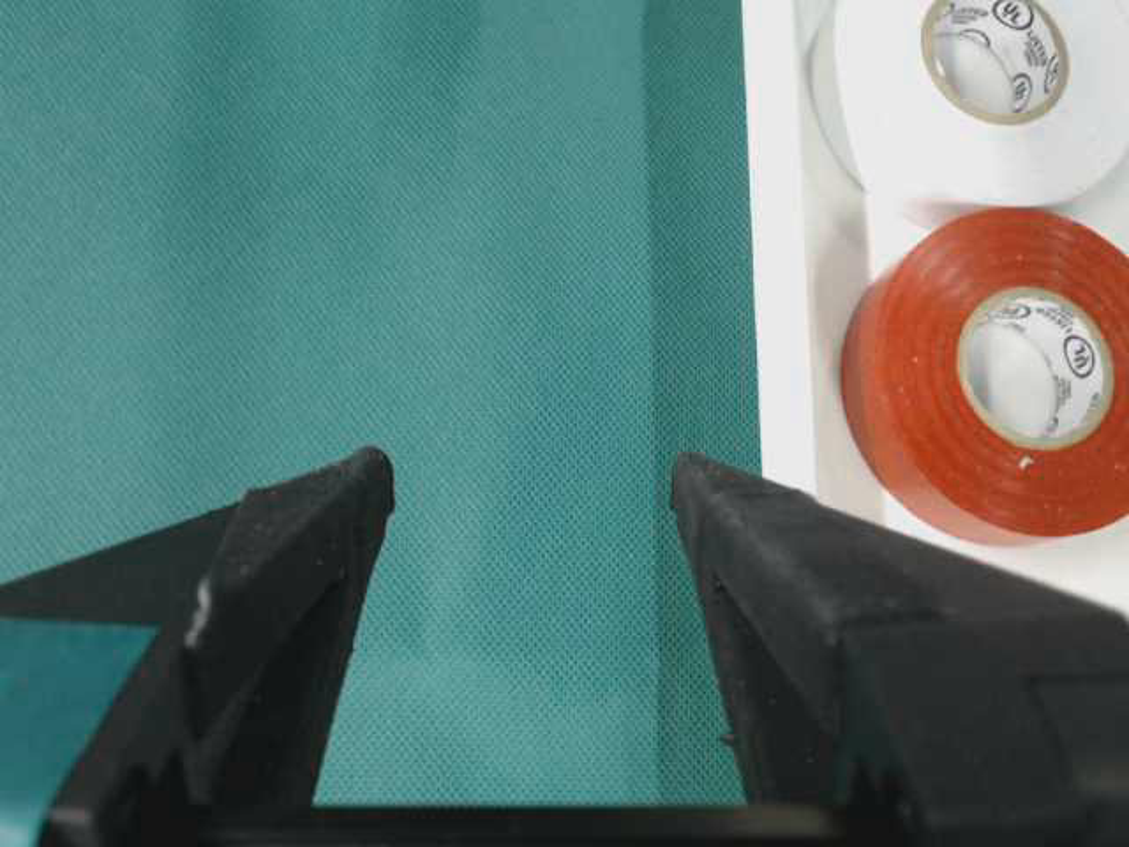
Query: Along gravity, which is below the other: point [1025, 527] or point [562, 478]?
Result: point [562, 478]
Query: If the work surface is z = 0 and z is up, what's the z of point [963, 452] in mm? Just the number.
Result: 20
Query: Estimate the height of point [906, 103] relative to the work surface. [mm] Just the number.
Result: 19
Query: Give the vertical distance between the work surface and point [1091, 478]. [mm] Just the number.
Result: 21
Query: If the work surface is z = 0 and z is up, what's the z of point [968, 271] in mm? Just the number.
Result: 21
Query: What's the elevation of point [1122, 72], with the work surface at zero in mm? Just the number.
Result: 20
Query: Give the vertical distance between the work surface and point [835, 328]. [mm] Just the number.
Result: 0
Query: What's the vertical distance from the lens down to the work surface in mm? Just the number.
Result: 243
